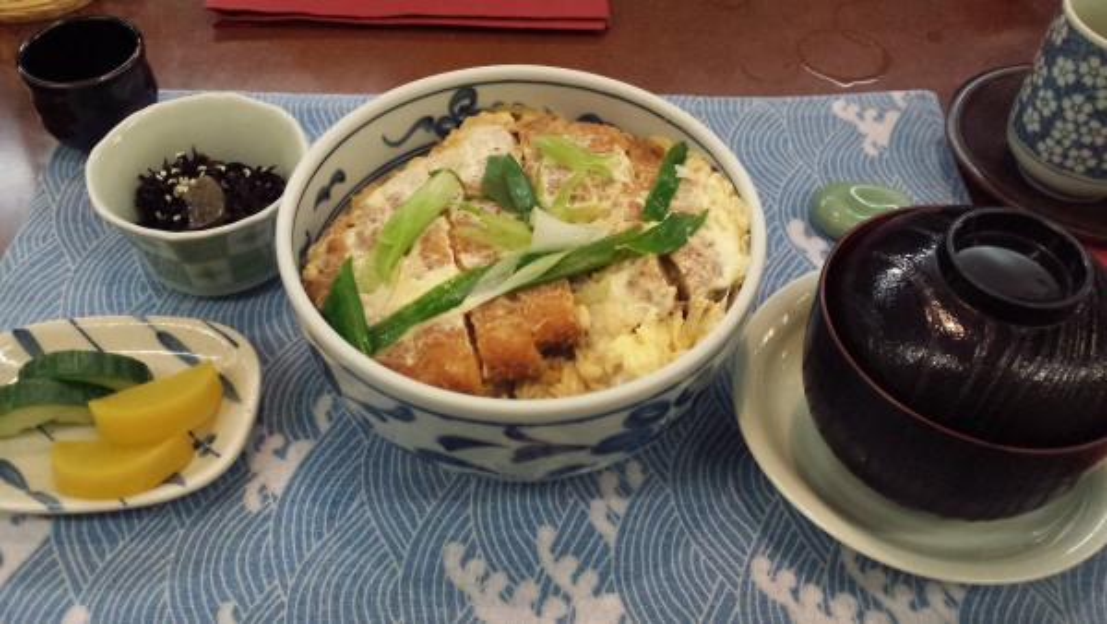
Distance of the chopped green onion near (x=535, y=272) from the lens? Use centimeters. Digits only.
37.6
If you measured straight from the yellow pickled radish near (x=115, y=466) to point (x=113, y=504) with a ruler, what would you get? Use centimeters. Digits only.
1.2
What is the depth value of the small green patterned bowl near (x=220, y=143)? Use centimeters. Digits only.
48.8
